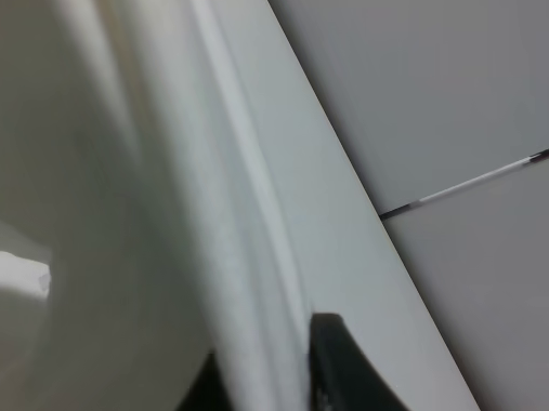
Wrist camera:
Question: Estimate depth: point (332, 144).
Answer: 688 millimetres

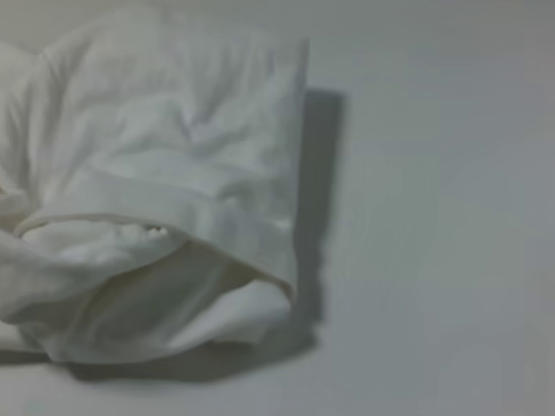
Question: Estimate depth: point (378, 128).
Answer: 536 millimetres

